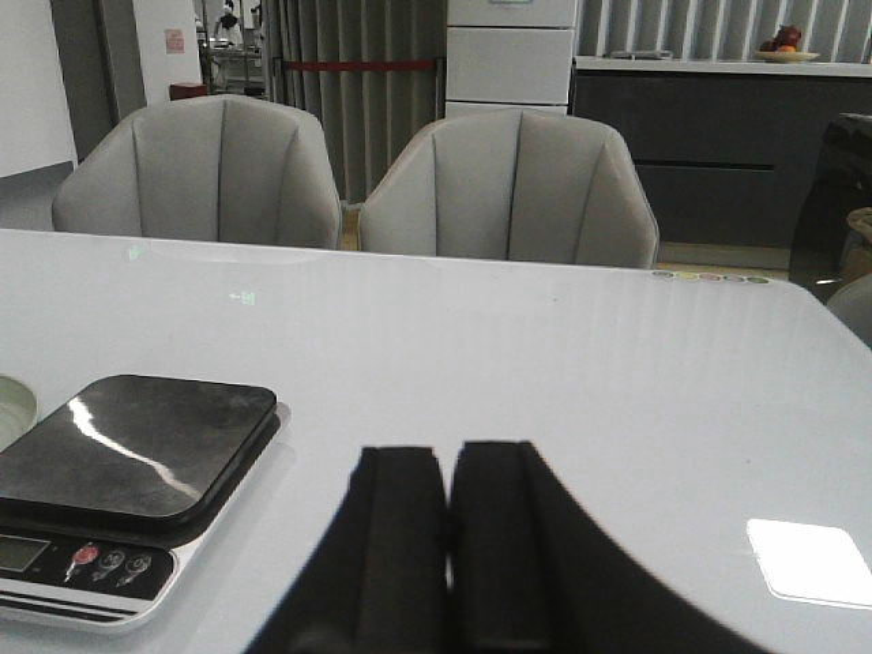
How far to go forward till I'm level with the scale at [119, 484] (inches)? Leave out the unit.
8.6
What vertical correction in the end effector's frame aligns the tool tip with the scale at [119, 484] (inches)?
down: 5.9
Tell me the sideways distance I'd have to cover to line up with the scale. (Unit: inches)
left: 7.0
